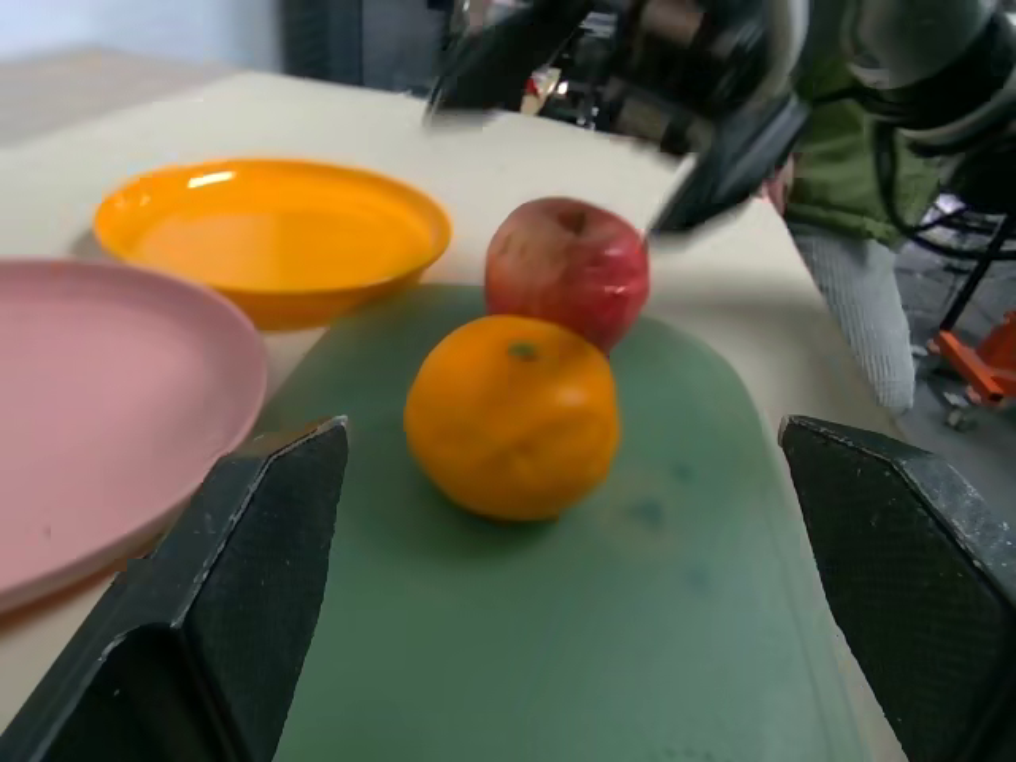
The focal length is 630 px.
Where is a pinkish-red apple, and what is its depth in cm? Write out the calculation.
Location: (567, 270)
Edge pixels: (491, 242), (646, 294)
Size in pixels = √((646 - 491)² + (294 - 242)²) = 163 px
Physical size ≈ 7.4 cm
Depth = focal length · physical size / size in pixels = 630 · 7.4 / 163 = 28.6 cm
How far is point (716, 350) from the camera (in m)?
0.340
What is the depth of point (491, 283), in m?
0.286
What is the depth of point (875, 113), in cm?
31.5
